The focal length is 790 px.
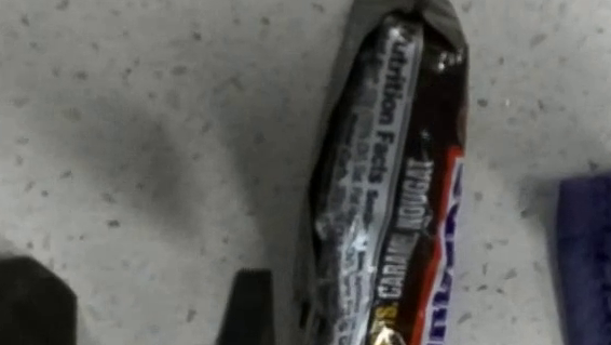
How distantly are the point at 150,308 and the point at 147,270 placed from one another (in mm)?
11

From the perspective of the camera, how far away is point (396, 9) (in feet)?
0.461

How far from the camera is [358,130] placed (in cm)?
14.7

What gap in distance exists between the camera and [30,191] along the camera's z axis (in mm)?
191

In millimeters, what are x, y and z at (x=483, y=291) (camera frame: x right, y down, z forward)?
(43, 29, 187)

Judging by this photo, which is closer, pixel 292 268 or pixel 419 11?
pixel 419 11

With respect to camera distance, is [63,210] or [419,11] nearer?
[419,11]

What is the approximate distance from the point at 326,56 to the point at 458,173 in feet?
0.128

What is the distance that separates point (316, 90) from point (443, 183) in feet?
0.124

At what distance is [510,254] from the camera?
183 mm

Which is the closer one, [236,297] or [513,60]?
[236,297]

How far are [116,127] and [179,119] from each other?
1.5cm

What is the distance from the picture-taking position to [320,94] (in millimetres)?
175

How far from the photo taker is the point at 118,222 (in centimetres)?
19.1

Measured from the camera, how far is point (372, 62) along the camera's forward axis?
0.142 metres

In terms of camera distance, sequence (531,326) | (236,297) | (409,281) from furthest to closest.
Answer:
(531,326), (409,281), (236,297)

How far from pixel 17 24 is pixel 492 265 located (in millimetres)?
121

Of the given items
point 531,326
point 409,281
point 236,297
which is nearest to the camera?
point 236,297

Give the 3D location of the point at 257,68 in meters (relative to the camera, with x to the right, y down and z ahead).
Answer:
(-0.010, -0.023, 0.175)

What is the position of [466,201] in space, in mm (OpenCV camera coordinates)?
(37, 7, 180)

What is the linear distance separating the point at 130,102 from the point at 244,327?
7.3cm

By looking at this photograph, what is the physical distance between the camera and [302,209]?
17.2 cm

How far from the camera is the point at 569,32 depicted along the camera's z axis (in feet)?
0.541
